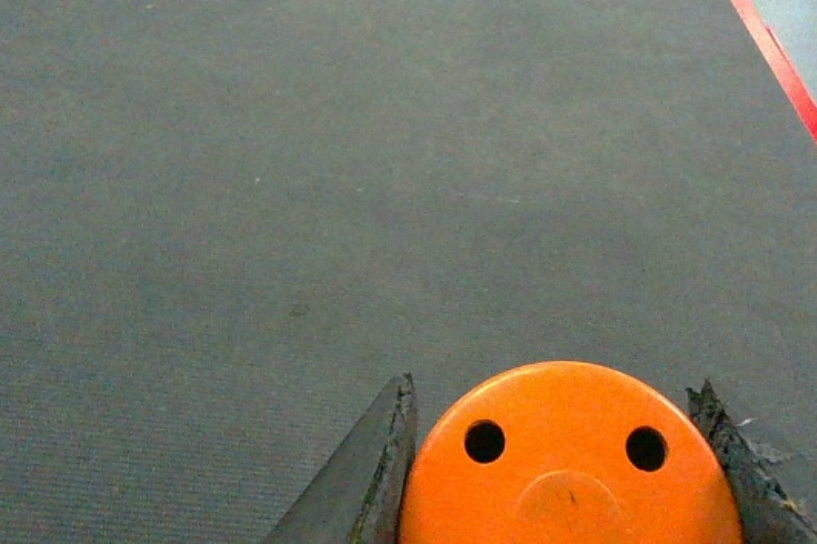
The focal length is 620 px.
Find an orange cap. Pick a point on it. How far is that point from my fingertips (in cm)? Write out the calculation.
Where the fingertips would meet: pixel (541, 369), depth: about 10.1 cm
Orange cap: pixel (562, 477), depth: about 7.9 cm
Ahead = object depth - fingertip depth = 7.9 - 10.1 = -2.2 cm
Right of the fingertips: about 0.1 cm
Down from the fingertips: about 0.9 cm
Distance = sqrt(ahead^2 + right^2 + down^2) = sqrt((-2.2)^2 + 0.1^2 + 0.9^2) = 2.4 cm
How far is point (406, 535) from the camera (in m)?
0.079
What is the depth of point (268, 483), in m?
0.262
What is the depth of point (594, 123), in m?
0.506
